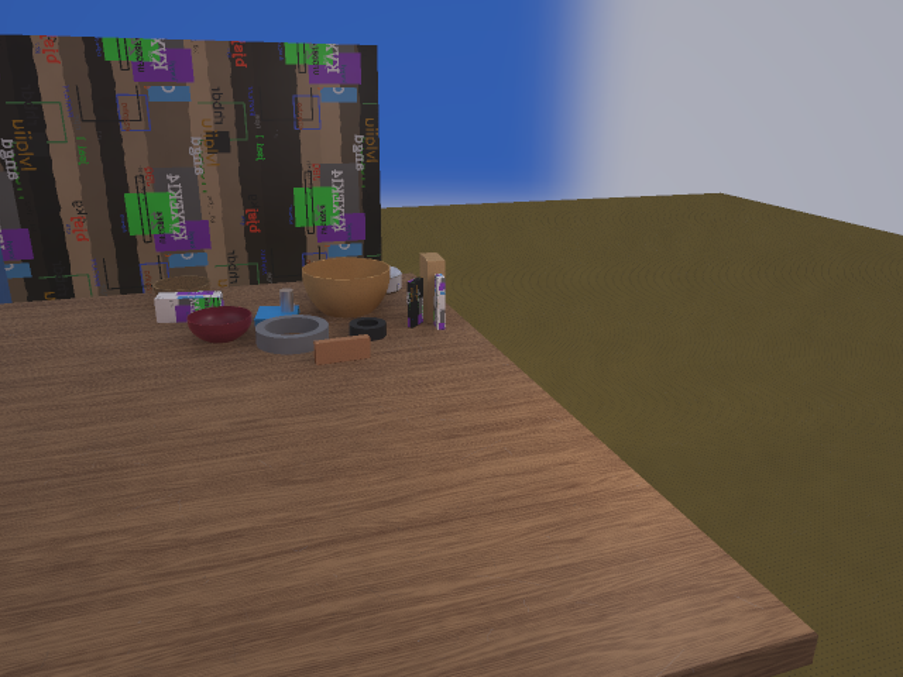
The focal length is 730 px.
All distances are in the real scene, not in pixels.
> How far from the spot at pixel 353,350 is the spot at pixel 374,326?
~8.9 centimeters.
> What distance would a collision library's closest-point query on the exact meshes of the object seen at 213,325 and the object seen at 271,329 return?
~1.1 centimeters.
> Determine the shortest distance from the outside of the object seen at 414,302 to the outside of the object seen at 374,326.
~3.9 centimeters.
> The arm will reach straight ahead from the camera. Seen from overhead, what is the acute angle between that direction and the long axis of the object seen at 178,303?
~81°.
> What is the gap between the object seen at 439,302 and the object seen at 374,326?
~7.8 centimeters.
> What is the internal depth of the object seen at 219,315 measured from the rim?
~2.7 centimeters.
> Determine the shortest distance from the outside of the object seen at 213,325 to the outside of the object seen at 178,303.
~3.5 centimeters.
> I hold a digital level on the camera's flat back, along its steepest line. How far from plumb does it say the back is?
~20°.
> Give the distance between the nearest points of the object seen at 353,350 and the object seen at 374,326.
~5.6 centimeters.
